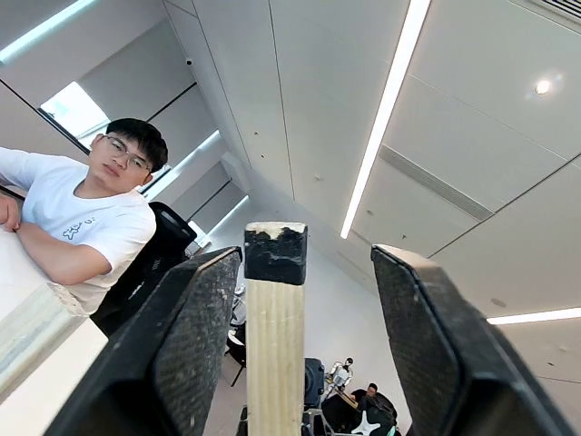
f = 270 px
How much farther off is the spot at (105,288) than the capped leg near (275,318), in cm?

86.5 cm.

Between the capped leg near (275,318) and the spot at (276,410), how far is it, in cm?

3.6 cm.

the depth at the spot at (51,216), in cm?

85.6 cm.

